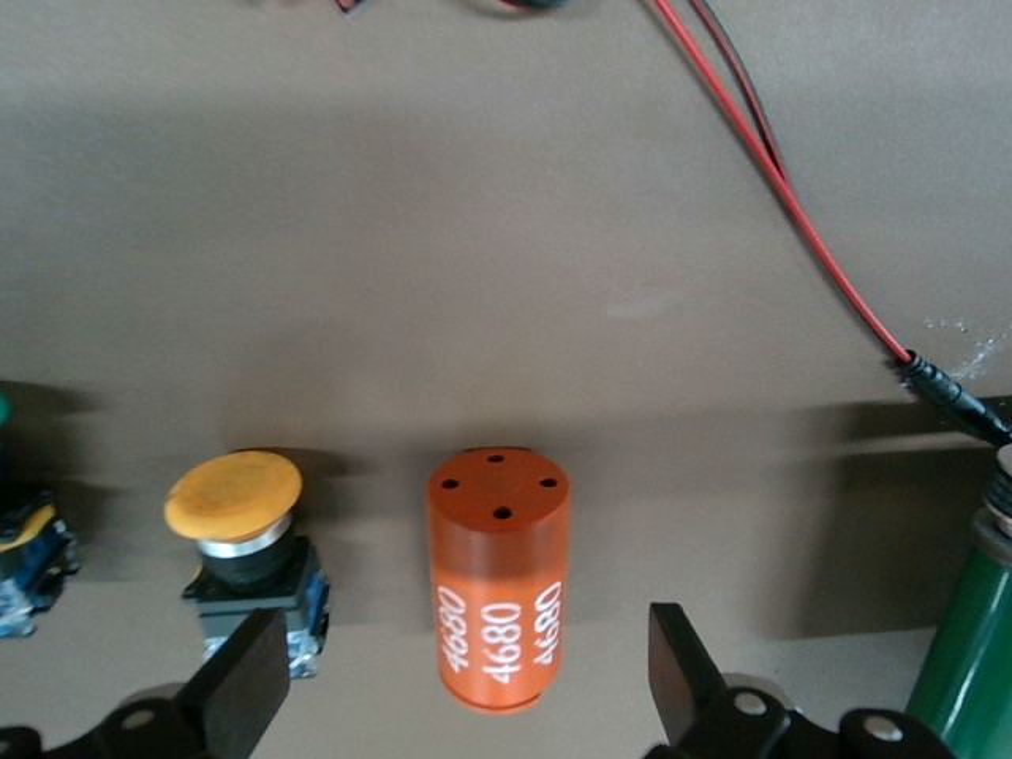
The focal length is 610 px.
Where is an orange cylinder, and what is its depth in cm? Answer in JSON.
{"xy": [498, 582], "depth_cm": 17.5}
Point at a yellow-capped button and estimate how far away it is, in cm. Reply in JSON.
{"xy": [239, 522], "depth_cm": 17.8}
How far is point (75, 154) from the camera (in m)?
0.161
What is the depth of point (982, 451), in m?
0.228
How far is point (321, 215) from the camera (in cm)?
17.3
